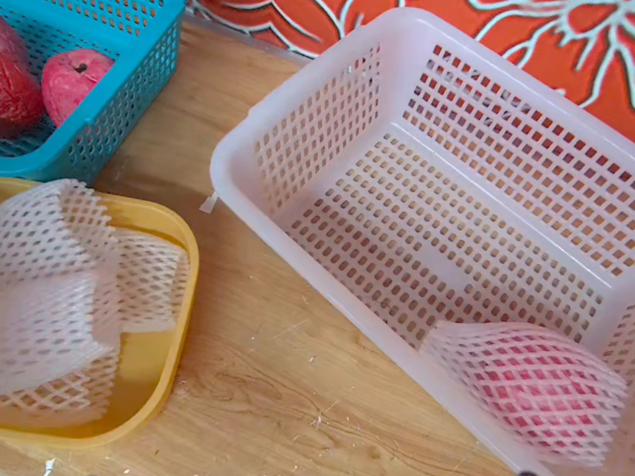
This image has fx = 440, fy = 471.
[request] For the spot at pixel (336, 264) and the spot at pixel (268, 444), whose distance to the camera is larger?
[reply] That's the spot at pixel (336, 264).
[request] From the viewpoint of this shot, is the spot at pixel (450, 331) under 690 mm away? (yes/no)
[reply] yes
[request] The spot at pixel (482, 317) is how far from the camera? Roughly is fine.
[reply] That's 391 mm.
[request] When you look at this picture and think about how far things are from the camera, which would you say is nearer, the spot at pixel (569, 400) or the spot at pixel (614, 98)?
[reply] I'd say the spot at pixel (569, 400).
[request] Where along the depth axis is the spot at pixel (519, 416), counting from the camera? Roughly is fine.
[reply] It's roughly 290 mm from the lens.
